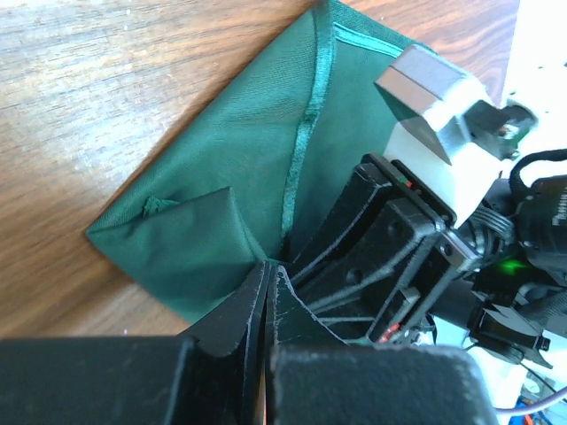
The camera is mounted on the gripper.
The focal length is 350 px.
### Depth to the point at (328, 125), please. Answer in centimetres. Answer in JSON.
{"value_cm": 22.8}

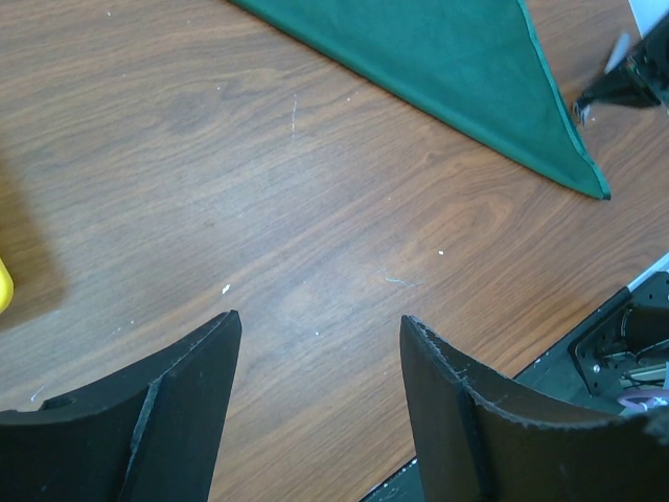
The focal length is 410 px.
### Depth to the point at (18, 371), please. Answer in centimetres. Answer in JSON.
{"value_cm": 28.1}

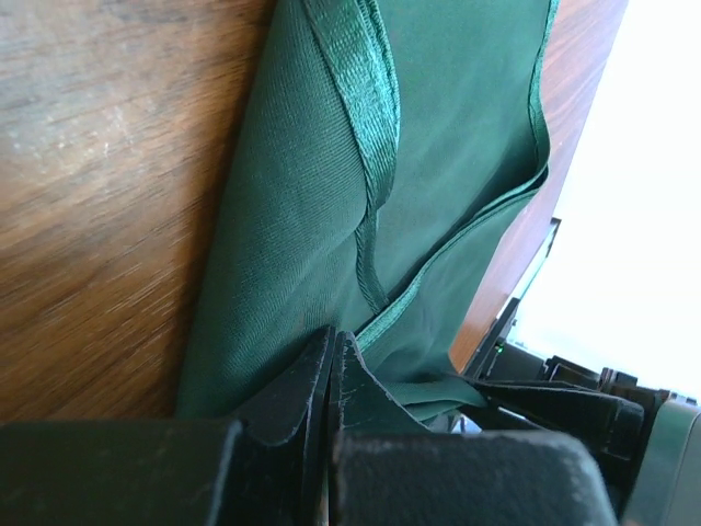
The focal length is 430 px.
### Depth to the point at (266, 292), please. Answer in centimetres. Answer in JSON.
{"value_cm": 10.2}

